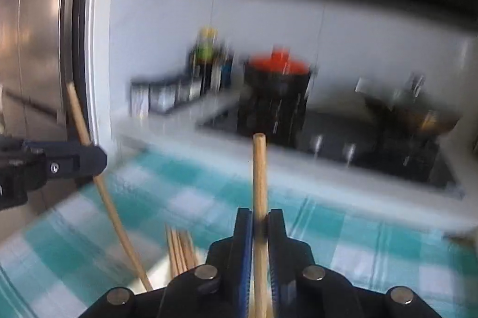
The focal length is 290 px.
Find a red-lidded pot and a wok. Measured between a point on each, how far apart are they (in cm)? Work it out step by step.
Red-lidded pot: at (274, 74), depth ≈ 80.2 cm
Wok: at (405, 110), depth ≈ 64.5 cm
Difference in the image plane ≈ 34.2 cm
Depth difference = 80.2 − 64.5 = 15.7 cm
Straight-line distance = √(difference in the image plane² + depth difference²) = √(34.2² + 15.7²) = 37.6 cm
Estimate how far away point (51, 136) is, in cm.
87.4
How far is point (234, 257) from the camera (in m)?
0.091
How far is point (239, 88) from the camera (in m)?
1.204
